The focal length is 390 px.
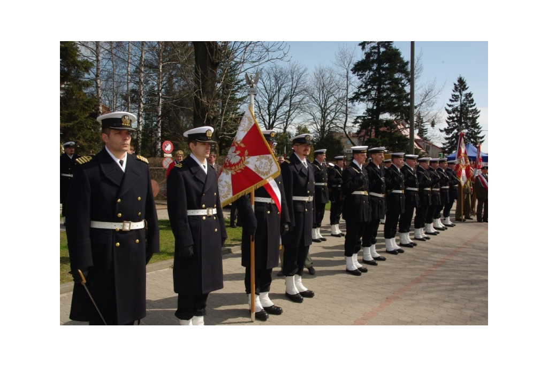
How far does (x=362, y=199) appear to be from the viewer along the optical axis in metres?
7.56

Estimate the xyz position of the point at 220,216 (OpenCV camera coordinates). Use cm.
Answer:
(-62, 39, 455)

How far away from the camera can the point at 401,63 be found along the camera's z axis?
1293 inches

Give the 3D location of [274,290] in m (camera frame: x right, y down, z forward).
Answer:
(0.01, 1.77, 6.38)

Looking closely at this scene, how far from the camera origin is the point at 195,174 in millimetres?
4223

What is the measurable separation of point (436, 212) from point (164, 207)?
11.2 meters

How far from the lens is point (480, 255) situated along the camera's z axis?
9.50m

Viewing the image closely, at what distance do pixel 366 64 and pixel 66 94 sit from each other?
2397cm

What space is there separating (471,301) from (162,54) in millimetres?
17000

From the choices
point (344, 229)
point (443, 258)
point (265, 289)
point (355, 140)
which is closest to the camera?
point (265, 289)

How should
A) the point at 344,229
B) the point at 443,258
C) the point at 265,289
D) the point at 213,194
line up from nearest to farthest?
the point at 213,194
the point at 265,289
the point at 443,258
the point at 344,229

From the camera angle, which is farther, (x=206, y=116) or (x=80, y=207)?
(x=206, y=116)

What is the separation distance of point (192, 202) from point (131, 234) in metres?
0.79

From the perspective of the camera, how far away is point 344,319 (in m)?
5.11

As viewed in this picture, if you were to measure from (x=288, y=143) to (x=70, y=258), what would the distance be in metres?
27.5

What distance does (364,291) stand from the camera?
251 inches

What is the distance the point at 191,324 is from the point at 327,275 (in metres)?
3.70

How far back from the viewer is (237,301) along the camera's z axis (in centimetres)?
582

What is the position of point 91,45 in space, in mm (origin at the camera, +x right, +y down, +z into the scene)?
(-10554, -7943, 22438)

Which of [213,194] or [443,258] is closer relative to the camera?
[213,194]

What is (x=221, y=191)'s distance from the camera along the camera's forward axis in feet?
16.8

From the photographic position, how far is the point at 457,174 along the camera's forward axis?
50.6 ft

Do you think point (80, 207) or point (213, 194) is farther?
point (213, 194)
